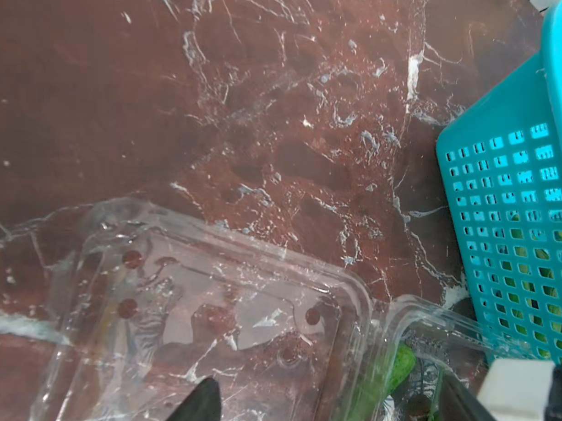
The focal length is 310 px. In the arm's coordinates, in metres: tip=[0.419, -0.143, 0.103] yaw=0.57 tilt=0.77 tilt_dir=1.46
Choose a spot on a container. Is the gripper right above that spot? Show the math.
Container: pixel (187, 302)
Where the gripper would land: (247, 329)
Offset right in the image ≈ -0.030 m
Offset up in the image ≈ 0.014 m
Image right, in the arm's axes = (cos(yaw), sin(yaw)) = (cos(0.57), sin(0.57)) = (0.842, 0.540)
Image up, in the arm's axes = (-sin(yaw), cos(yaw)) = (-0.540, 0.842)
Move = offset right × image right + offset up × image up = -0.030 × (0.842, 0.540) + 0.014 × (-0.540, 0.842) = (-0.033, -0.004) m
New position = tip + move = (0.419, -0.143) + (-0.033, -0.004) = (0.386, -0.147) m
Length of the move = √((-0.033)² + (-0.004)²) = 0.033 m
Lined up (within 0.02 m)? 0.033 ≥ 0.02, so no
